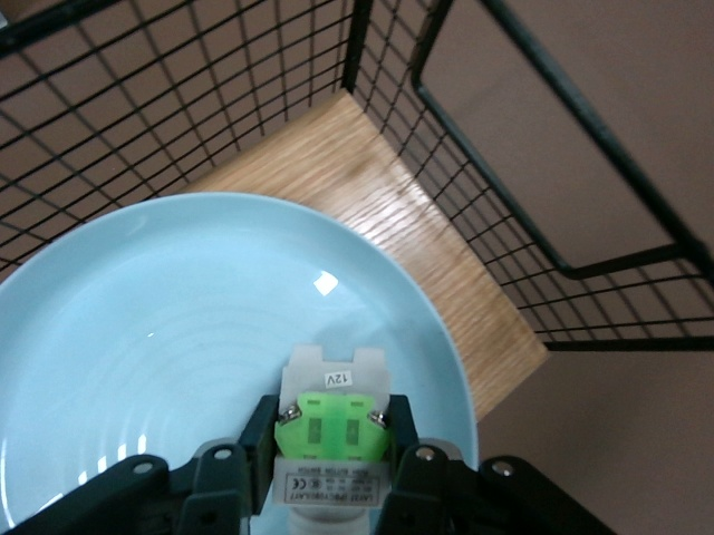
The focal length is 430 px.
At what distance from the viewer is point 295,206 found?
0.546 ft

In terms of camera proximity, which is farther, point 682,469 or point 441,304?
point 682,469

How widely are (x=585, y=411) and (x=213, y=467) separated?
1.077 ft

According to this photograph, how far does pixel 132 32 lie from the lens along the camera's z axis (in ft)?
0.382

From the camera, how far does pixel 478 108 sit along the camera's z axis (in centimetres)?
38.2

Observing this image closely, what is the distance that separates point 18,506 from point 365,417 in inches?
4.94

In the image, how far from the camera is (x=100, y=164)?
326mm

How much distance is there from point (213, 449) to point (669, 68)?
513mm

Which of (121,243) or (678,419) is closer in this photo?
(121,243)

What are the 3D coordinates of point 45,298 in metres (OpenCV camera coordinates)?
(-0.114, 0.009, 0.156)

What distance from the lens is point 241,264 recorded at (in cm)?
17.3

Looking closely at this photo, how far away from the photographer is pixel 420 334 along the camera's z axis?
0.169 metres

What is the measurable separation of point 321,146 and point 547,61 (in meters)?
0.104

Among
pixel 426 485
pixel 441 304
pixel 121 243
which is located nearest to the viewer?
pixel 426 485

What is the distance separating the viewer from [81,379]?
0.160 m

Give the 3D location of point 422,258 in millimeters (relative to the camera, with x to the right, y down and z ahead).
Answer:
(27, -6, 192)

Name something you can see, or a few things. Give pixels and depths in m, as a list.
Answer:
- plate [167, 334]: 0.167 m

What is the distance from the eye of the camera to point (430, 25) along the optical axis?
13.5 centimetres
